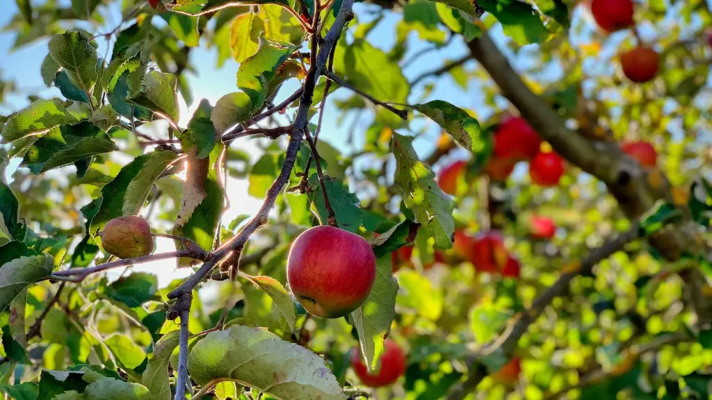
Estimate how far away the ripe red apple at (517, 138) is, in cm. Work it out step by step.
Endpoints: (494, 138), (541, 138)
True size ~ 21.0 cm
Size in pixels = 541 - 494 = 47 px
Focal length ~ 600 px
Depth = focal length * true size / size in pixels = 600 * 21.0 / 47 = 268.1 cm
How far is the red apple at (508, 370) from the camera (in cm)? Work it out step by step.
Endpoints: (496, 381), (520, 359)
True size ~ 13.5 cm
Size in pixels = sqrt((520 - 496)**2 + (381 - 359)**2) = 33 px
Depth = focal length * true size / size in pixels = 600 * 13.5 / 33 = 245.5 cm
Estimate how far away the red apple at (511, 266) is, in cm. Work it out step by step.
Endpoints: (511, 256), (511, 277)
True size ~ 10.2 cm
Size in pixels = 277 - 256 = 21 px
Depth = focal length * true size / size in pixels = 600 * 10.2 / 21 = 291.4 cm
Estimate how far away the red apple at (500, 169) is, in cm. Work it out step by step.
Endpoints: (484, 169), (513, 169)
True size ~ 13.4 cm
Size in pixels = 513 - 484 = 29 px
Depth = focal length * true size / size in pixels = 600 * 13.4 / 29 = 277.2 cm
